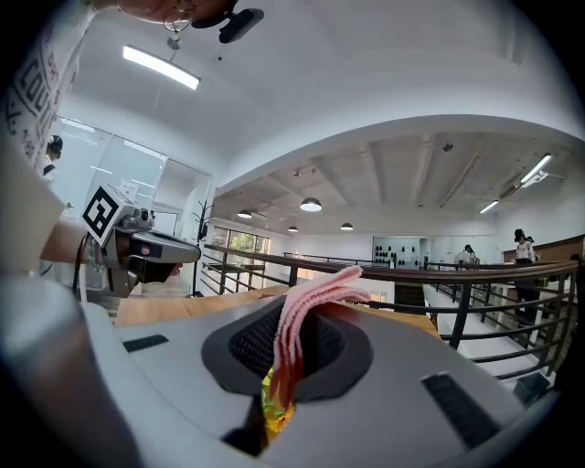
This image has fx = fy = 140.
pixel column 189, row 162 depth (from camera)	6.6ft.
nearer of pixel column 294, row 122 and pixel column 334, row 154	Pixel column 294, row 122.
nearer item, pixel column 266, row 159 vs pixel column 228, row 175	Pixel column 266, row 159.
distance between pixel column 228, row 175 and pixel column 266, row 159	3.6ft.
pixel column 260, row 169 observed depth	5.7ft.
